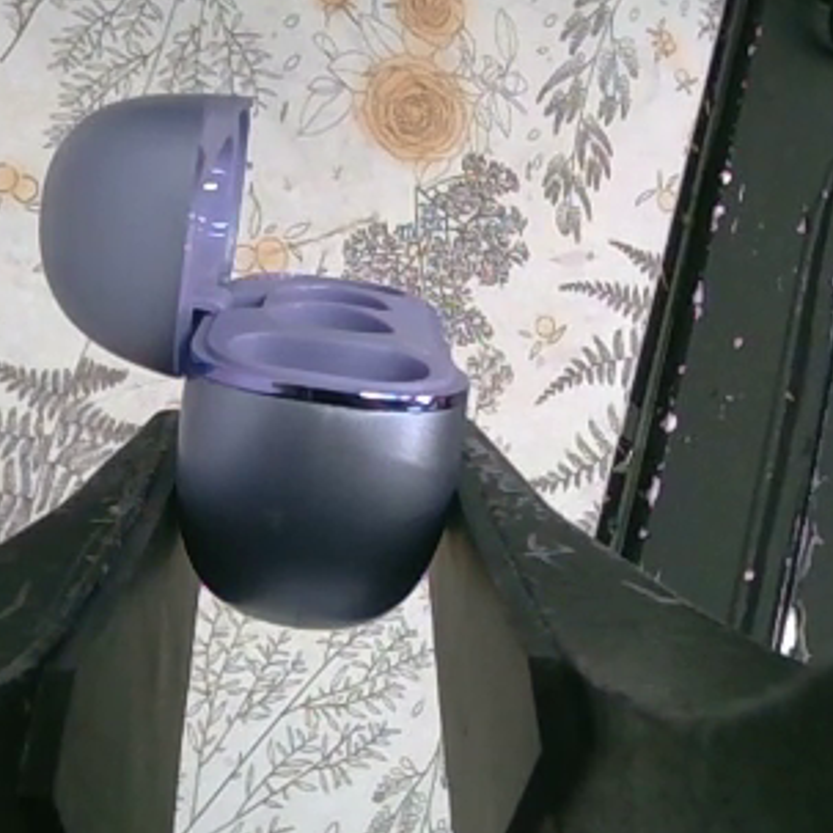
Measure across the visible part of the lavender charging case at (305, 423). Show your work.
Actual size ≈ 5.3 cm
Edge pixels: (139, 99), (397, 600)
Apparent size = √((397 - 139)² + (600 - 99)²) = 564 px
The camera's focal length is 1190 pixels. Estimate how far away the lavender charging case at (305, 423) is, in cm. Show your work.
Depth = focal length · actual size / apparent size = 1190 · 5.3 / 564 = 11.2 cm
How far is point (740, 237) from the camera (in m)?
0.452
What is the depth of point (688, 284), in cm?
44.7
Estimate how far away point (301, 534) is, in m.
0.107
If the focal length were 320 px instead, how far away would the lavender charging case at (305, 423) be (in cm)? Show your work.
Depth = focal length · actual size / apparent size = 320 · 5.3 / 564 = 3.0 cm
